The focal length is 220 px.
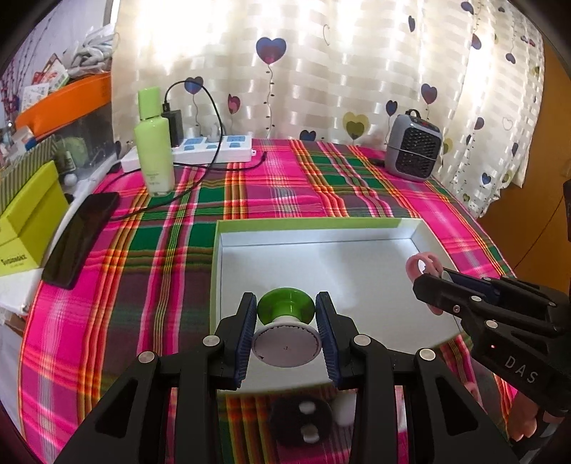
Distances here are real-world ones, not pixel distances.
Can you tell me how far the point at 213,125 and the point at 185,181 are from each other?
0.762 ft

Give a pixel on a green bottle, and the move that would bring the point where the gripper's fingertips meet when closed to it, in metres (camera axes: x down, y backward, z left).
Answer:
[153,142], offset (-0.158, -0.085, 0.163)

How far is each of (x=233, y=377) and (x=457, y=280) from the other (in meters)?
0.149

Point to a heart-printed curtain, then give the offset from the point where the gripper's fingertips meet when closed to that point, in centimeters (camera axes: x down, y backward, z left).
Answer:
(285, 53), offset (-41.6, -19.1, -0.1)

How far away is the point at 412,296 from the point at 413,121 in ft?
1.050

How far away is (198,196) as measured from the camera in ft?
0.896

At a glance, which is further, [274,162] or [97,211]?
[274,162]

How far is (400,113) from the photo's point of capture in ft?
1.457

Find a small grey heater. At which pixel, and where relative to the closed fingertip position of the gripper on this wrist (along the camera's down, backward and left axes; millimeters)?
[412,146], offset (-218, -209, -243)

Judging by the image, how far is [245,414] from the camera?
115 mm

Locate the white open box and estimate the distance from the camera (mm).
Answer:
(321, 236), 227 mm

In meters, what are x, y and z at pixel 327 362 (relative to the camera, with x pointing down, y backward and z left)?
(0.050, -0.081, -0.018)

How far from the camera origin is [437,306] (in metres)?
0.107

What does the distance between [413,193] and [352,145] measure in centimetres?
23.9

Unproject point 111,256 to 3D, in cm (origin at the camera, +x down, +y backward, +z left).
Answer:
(1.6, -18.8, 19.3)

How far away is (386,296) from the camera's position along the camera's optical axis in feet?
0.639

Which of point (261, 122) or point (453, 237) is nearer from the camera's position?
point (453, 237)

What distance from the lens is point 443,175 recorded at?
0.583 metres

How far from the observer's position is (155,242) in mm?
212

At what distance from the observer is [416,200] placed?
1.116ft

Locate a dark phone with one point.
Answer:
(81, 236)

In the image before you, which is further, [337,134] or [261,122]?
[337,134]

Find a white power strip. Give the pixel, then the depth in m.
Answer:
(213, 147), 0.334 m
